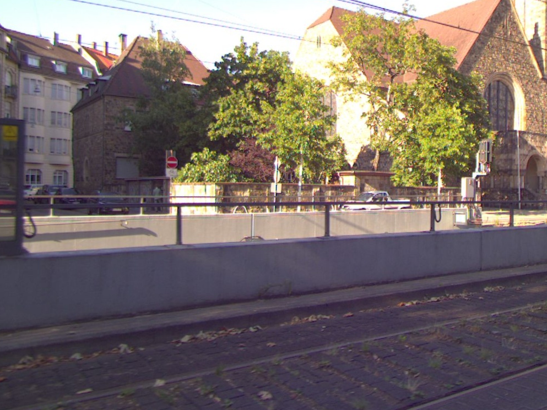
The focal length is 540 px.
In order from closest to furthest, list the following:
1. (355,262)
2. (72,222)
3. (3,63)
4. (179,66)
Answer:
(355,262)
(72,222)
(179,66)
(3,63)

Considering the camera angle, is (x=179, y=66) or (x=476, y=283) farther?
(x=179, y=66)

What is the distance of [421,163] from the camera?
38246mm

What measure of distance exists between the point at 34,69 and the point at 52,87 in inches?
124

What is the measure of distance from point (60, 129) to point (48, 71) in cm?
740

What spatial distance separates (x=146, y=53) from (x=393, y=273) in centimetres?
4436

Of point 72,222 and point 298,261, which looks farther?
point 72,222

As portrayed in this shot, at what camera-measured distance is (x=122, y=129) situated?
4998 centimetres

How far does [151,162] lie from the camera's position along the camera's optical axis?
155ft

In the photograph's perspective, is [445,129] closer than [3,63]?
Yes

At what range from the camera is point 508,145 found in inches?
1816

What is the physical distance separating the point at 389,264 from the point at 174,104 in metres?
39.0

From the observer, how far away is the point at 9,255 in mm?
5188

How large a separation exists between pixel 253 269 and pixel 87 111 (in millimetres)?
51055

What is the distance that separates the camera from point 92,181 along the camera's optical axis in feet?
170

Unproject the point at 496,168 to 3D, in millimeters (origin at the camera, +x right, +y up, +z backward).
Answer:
(20568, 3230, -47893)

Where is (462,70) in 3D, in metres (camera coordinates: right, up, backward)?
(14.58, 9.94, -39.99)

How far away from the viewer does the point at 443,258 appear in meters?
8.10

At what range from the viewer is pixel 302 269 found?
6.79 meters

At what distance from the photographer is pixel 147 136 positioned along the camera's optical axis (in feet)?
148

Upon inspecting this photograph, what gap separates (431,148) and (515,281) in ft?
81.7

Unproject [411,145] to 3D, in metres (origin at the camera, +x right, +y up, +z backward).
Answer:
(9.79, 4.04, -37.42)

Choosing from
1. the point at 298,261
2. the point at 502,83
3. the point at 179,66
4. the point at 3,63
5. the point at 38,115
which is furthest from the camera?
the point at 38,115
